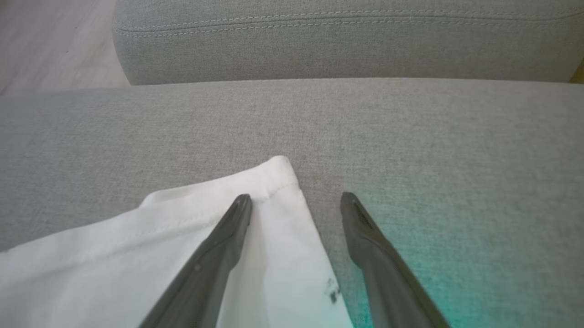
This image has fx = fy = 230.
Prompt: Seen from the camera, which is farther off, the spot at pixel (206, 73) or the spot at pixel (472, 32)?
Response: spot at pixel (206, 73)

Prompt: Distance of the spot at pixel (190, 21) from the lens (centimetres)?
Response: 23.2

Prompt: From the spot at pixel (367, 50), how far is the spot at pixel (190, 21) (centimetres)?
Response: 18.5

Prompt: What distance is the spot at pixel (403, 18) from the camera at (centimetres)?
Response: 19.4

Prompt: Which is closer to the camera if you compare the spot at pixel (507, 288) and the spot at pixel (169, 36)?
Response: spot at pixel (507, 288)

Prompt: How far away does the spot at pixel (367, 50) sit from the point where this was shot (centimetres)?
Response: 21.4

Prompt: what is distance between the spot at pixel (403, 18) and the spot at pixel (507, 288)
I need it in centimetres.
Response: 21.9

